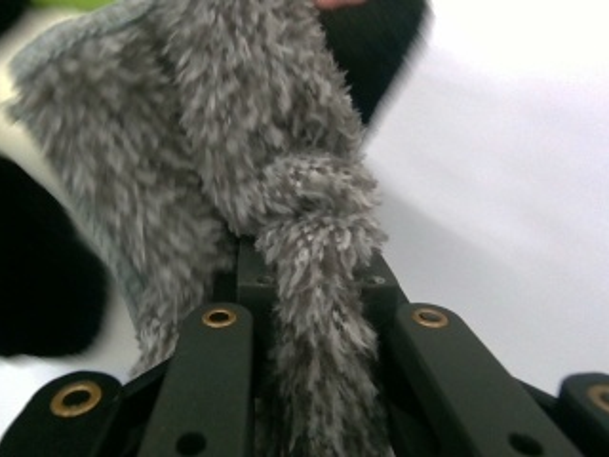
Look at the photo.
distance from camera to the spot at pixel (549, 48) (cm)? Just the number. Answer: 18.6
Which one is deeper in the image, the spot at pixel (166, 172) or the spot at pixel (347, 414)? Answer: spot at pixel (166, 172)
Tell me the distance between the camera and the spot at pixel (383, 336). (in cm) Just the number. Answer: 7.8
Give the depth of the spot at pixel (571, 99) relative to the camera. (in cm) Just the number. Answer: 17.4
